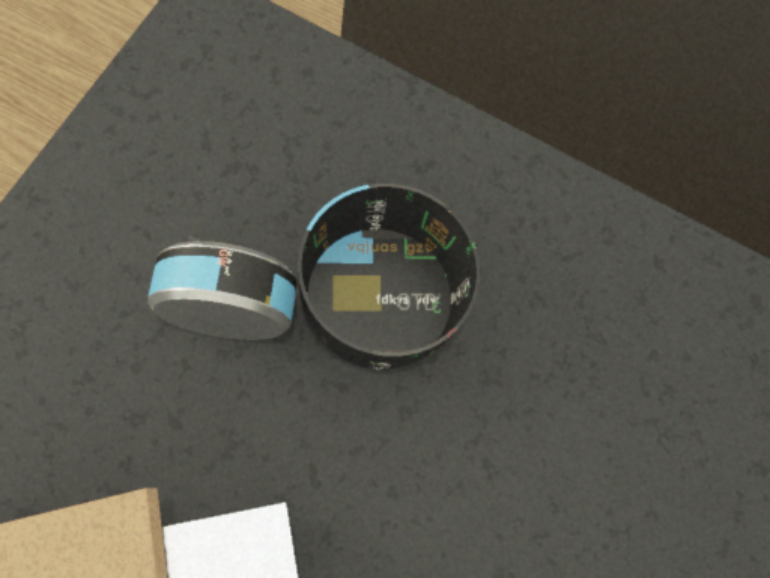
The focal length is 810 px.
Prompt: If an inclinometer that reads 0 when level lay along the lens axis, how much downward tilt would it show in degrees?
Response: 70

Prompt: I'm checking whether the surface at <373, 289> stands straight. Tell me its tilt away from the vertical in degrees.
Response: 90

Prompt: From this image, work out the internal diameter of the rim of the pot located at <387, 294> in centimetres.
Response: 10.6

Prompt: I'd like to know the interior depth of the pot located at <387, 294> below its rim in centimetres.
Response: 5.7

